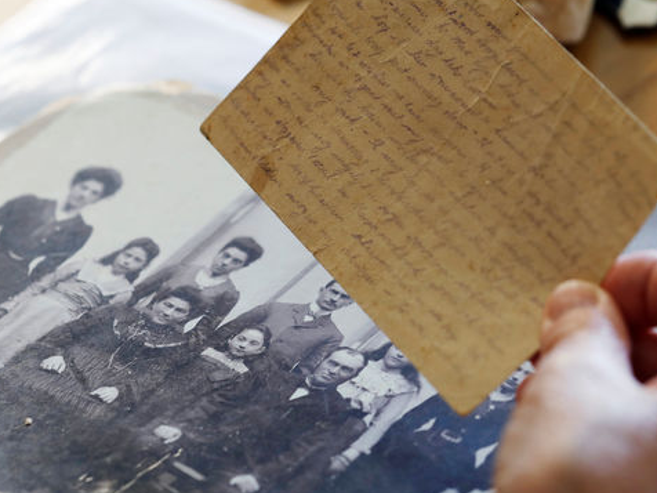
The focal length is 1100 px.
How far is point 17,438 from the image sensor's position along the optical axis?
1.71 feet

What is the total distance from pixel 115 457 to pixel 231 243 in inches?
6.1

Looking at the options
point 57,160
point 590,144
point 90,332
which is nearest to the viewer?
point 590,144

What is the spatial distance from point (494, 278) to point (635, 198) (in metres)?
0.06

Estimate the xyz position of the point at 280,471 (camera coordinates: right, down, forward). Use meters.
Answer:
(-0.02, 0.10, 0.51)

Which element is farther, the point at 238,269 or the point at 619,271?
the point at 238,269

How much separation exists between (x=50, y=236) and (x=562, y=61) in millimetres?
321

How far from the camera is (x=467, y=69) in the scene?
46 centimetres

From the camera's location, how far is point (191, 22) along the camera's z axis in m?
0.78

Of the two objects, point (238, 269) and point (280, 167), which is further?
point (238, 269)

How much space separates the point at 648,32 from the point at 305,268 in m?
0.34

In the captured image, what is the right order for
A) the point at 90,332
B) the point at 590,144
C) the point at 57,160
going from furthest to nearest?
the point at 57,160, the point at 90,332, the point at 590,144

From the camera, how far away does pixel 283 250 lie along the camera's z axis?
62 centimetres

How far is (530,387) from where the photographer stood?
0.43m

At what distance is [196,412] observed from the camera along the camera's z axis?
53 centimetres

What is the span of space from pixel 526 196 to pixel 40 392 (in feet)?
0.85

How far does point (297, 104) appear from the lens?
0.48 meters

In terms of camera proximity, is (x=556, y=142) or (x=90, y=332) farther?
(x=90, y=332)

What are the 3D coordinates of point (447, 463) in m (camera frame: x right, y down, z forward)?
(0.06, 0.10, 0.51)

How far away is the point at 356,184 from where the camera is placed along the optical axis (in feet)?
1.56

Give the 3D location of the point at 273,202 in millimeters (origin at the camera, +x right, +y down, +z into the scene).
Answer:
(-24, -19, 483)

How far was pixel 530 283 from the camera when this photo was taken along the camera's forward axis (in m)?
0.45

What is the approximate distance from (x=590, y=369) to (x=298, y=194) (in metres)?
0.15
